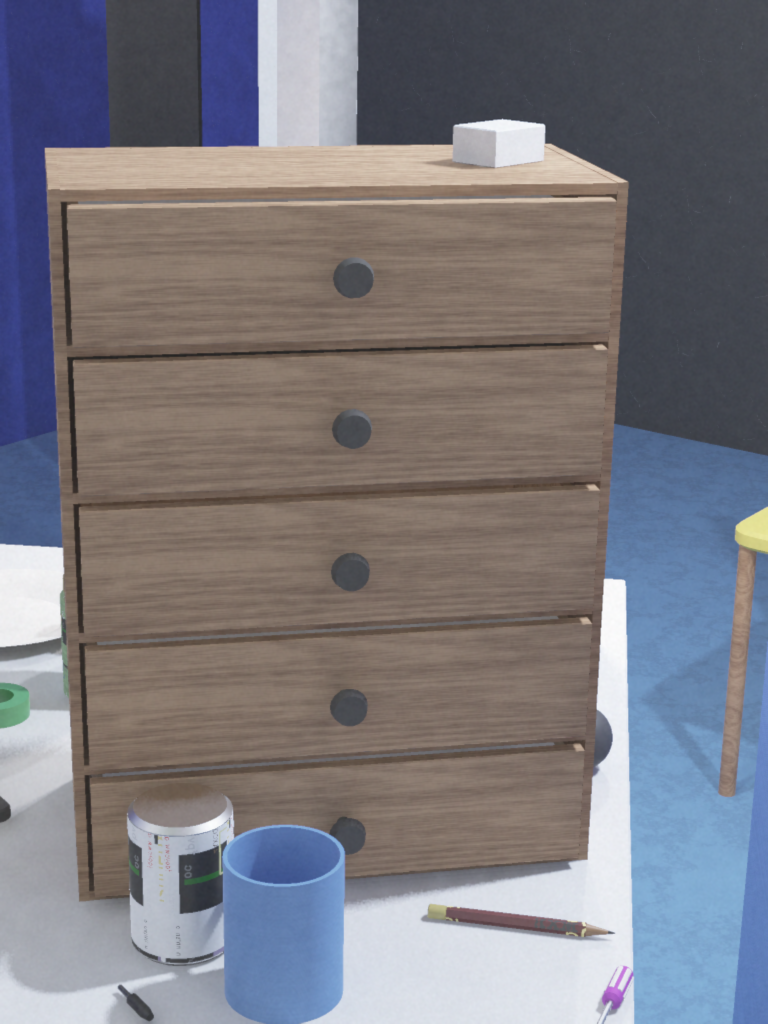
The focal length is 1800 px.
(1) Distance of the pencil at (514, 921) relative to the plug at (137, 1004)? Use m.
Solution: 0.28
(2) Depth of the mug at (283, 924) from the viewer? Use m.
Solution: 1.19
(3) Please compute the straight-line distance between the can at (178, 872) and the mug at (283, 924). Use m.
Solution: 0.10
